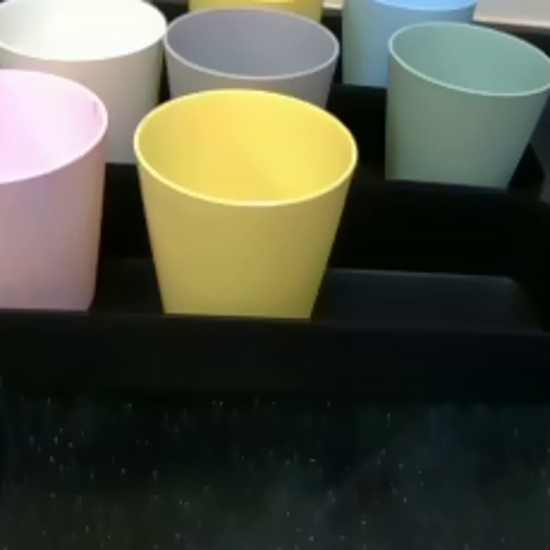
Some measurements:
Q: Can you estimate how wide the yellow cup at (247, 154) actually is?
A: 6.3 cm, roughly.
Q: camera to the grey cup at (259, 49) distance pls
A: 36.3 cm.
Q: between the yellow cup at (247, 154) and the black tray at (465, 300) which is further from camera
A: The black tray is further away.
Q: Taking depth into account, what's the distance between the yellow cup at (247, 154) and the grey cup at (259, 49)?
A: I'd say 8.9 cm.
